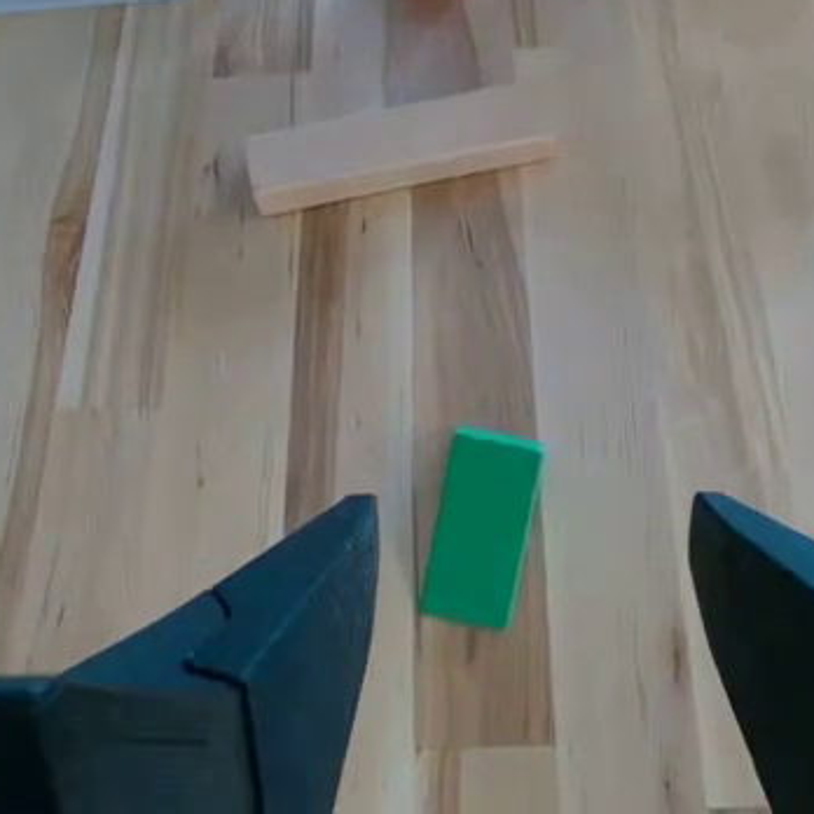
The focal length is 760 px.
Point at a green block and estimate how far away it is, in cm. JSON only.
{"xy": [473, 569], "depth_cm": 24.7}
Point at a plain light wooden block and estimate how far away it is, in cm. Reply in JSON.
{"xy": [391, 148], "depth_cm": 30.2}
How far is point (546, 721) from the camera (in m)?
0.237
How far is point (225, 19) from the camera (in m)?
0.343
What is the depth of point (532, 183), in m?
0.309
